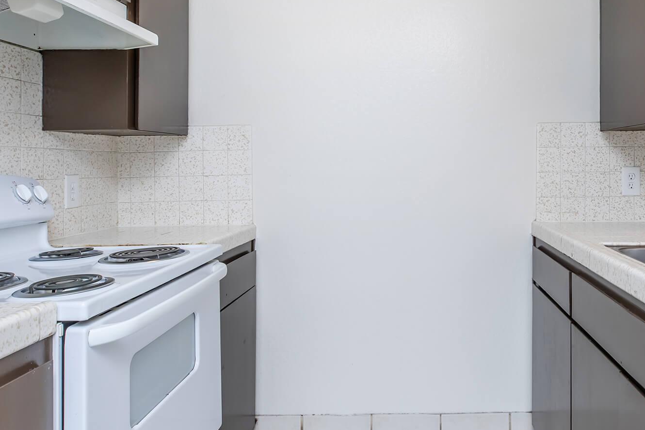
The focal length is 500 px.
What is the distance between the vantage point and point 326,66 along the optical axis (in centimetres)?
213

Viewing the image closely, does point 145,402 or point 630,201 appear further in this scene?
point 630,201

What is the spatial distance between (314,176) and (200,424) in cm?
103

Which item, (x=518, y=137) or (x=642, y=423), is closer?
(x=642, y=423)

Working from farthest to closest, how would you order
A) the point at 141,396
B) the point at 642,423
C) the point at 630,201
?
the point at 630,201 > the point at 141,396 > the point at 642,423

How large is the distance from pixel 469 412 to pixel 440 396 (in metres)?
0.14

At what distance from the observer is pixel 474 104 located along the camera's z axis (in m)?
2.03

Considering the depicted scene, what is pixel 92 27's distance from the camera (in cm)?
158

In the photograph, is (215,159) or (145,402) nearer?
(145,402)

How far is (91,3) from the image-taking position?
140cm

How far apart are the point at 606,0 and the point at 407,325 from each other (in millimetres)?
1614

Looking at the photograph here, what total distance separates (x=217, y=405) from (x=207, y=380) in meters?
0.15

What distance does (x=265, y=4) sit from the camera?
216 cm

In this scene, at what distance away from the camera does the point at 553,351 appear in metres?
1.71

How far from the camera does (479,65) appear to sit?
2005 mm

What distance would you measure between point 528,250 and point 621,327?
98cm

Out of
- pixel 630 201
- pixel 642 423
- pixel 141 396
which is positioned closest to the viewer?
pixel 642 423

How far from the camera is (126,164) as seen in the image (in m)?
2.36

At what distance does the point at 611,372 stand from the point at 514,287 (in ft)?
2.96

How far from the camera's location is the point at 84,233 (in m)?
2.14

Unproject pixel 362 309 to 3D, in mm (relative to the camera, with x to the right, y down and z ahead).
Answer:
(193, 404, 2203)

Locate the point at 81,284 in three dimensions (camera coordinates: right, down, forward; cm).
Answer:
(-49, 14, 119)

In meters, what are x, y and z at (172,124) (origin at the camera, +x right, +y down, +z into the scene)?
(-0.58, -0.37, 2.13)
